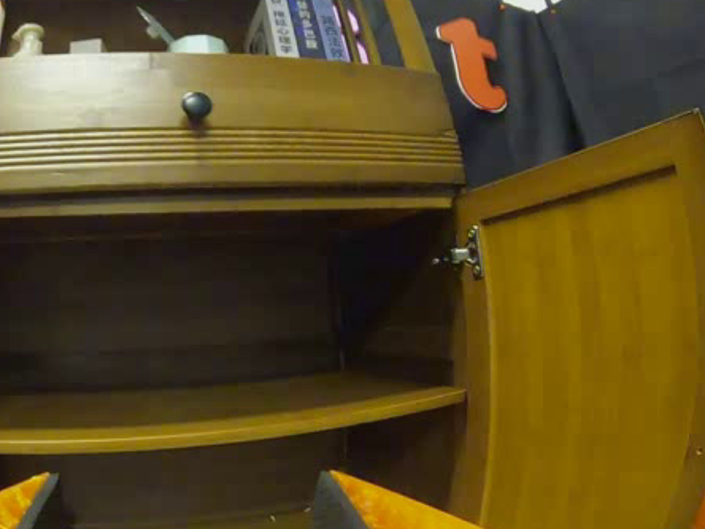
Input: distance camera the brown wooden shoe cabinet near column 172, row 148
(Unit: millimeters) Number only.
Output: 385
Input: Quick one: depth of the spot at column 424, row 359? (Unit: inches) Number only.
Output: 23.1
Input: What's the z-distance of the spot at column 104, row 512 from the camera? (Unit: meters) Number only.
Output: 0.615
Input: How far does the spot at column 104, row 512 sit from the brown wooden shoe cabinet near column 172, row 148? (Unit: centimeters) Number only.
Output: 62.2
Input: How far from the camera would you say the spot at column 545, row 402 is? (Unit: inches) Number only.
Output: 16.8
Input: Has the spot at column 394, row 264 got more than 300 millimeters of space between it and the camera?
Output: yes
